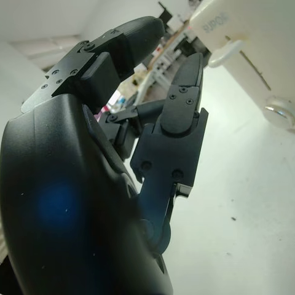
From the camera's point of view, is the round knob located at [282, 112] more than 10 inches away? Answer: no
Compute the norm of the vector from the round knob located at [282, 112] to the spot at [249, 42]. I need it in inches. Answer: 2.6 inches or so.
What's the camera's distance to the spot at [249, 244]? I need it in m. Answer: Roughly 0.158 meters.
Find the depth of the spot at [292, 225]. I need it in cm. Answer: 14.3 centimeters or so.
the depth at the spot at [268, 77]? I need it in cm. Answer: Roughly 15.0 centimeters from the viewpoint.
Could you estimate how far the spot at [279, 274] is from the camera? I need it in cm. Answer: Somewhere near 13.0 centimeters.
